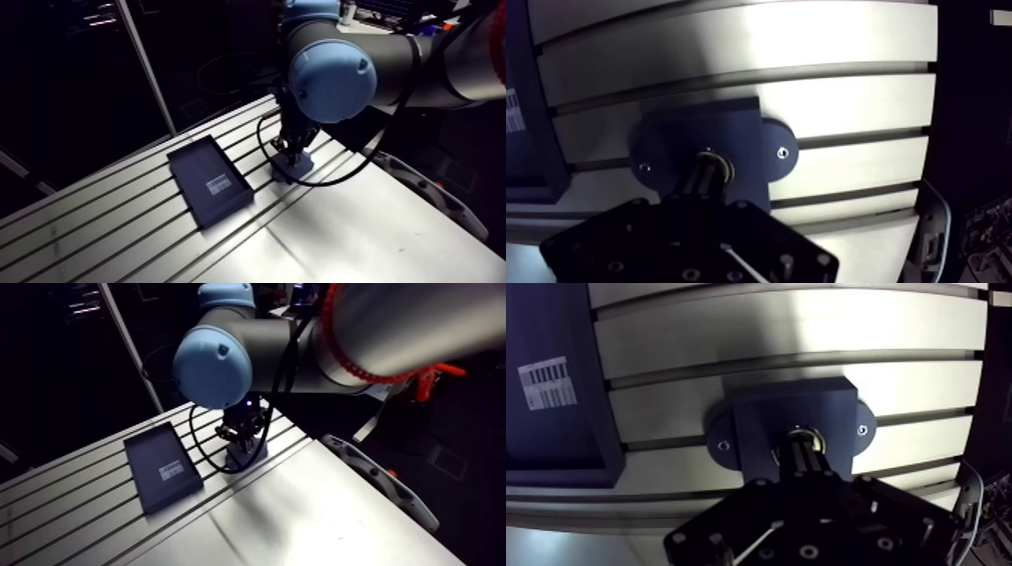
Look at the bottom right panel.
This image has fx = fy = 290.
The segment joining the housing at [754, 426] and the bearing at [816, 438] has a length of 4 centimetres.
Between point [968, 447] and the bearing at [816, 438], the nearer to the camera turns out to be the bearing at [816, 438].
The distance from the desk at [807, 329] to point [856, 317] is 3 centimetres.
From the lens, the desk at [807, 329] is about 17 centimetres away.
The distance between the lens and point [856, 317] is 16 centimetres.
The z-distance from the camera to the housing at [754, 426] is 17 centimetres.
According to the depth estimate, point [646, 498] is 23 centimetres from the camera.
